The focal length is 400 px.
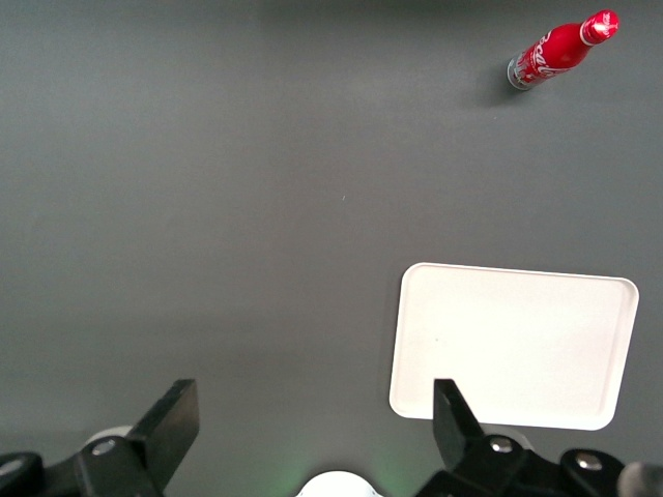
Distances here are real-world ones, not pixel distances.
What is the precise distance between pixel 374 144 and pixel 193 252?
32.2 centimetres

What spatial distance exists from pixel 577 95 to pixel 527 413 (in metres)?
0.508

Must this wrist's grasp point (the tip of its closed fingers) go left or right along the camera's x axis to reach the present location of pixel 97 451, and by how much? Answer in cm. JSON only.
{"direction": "left", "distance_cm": 4.8}

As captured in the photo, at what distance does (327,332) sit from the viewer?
0.638 meters

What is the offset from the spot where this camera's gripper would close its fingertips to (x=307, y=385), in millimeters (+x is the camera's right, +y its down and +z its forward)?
(-38, 171, 498)

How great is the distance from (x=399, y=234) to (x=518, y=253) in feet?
0.620

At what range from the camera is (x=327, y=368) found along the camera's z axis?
25.49 inches

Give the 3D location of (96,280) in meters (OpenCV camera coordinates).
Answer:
(-0.377, 0.049, 0.624)

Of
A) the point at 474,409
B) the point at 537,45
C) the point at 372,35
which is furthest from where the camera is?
the point at 474,409

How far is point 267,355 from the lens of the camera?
0.644 meters

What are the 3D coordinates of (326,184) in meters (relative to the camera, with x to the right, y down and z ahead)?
(-0.014, -0.097, 0.601)

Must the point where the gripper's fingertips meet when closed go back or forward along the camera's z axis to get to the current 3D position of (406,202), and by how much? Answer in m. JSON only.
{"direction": "forward", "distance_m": 0.451}

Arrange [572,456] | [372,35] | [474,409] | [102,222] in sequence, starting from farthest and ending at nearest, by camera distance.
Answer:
[474,409], [102,222], [372,35], [572,456]

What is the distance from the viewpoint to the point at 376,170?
59.8 centimetres

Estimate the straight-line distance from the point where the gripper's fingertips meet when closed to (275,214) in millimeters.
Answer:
473

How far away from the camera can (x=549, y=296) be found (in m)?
0.629

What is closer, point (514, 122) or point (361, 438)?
point (514, 122)

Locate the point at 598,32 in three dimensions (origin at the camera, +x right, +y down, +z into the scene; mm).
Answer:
(266, -220, 401)

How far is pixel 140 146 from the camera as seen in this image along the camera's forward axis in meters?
0.591

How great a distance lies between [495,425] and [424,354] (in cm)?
17.7

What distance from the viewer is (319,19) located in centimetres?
56.3

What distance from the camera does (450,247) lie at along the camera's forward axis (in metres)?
0.617

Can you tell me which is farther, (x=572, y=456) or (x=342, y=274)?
(x=342, y=274)

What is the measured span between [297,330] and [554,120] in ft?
1.654

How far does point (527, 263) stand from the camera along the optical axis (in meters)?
0.621

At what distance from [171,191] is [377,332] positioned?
38.7cm

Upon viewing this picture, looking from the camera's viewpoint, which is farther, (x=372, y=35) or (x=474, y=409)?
(x=474, y=409)
